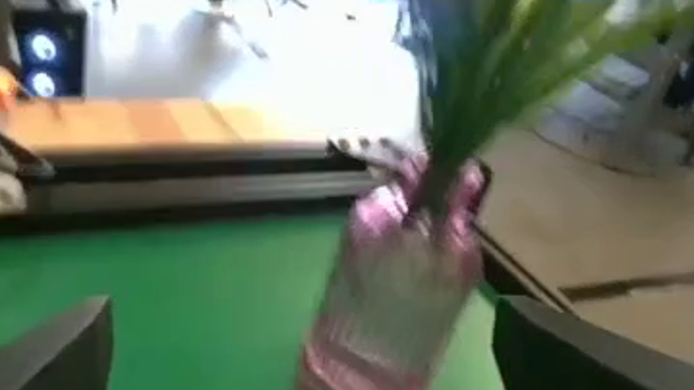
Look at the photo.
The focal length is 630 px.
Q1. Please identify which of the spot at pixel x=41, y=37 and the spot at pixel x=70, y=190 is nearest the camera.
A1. The spot at pixel x=70, y=190.

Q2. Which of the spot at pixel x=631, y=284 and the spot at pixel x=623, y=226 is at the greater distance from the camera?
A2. The spot at pixel x=623, y=226.

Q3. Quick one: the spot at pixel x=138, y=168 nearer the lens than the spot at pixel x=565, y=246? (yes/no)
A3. Yes.

